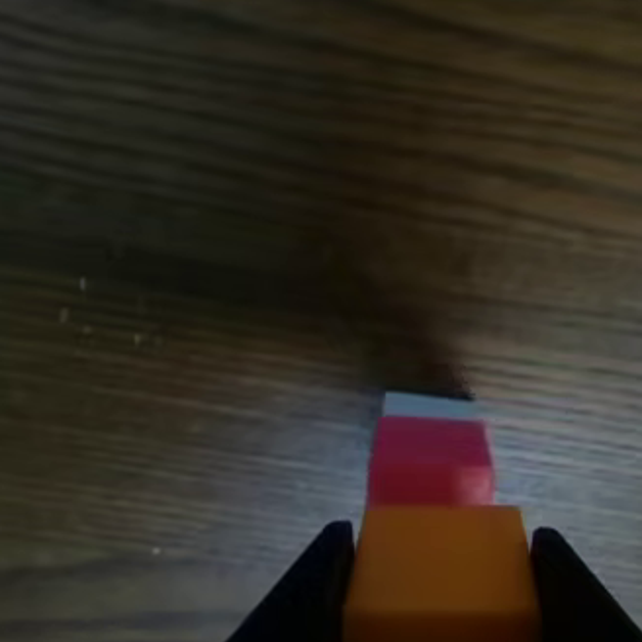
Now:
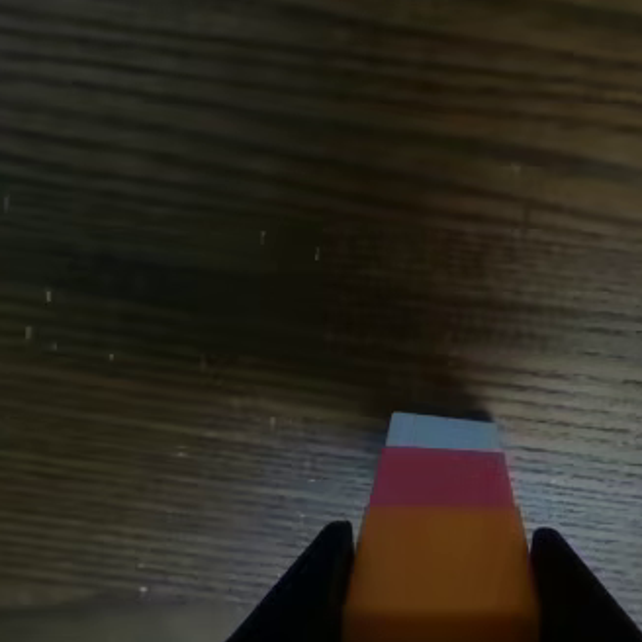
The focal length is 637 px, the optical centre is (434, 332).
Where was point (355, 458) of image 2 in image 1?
[352, 433]
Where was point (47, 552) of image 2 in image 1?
[72, 516]
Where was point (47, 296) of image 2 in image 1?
[82, 284]
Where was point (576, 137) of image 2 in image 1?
[550, 158]
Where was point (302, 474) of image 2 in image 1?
[305, 447]
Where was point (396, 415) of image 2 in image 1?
[389, 396]
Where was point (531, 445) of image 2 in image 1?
[507, 424]
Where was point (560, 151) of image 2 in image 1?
[537, 169]
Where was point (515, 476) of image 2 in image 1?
[493, 453]
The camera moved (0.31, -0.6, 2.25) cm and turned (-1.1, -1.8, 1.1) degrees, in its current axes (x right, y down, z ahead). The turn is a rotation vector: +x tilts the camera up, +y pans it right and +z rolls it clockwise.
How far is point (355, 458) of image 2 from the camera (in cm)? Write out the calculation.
Same point in image 1: (352, 433)
Lens distortion: small
With the camera's turn undone = (352, 433) rotated by (1.1, 1.8, -1.1) degrees = (374, 422)
Parallax in y = 422 − 458 = -36 px
Pixels from centre = 422 − 332 = 90 px
Depth = (focal length × move down − pixels from centre × move ahead) / parallax = (637 × (-0.6) − 90 × 2.25) / (-36) = (-382.2 − 202.5) / (-36) = -584.7 / (-36) = 16.2 cm
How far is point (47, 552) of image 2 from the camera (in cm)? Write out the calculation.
Same point in image 1: (72, 516)
Lens distortion: small
With the camera's turn undone = (72, 516) rotated by (1.1, 1.8, -1.1) degrees = (103, 506)
Parallax in x = 103 − 47 = 56 px
Pixels from centre = 103 − 434 = -331 px
Depth = (focal length × move right − pixels from centre × move ahead) / parallax = (637 × 0.31 − (-331) × 2.25) / 56 = (197.47 − (-744.75)) / 56 = 942.22 / 56 = 16.8 cm
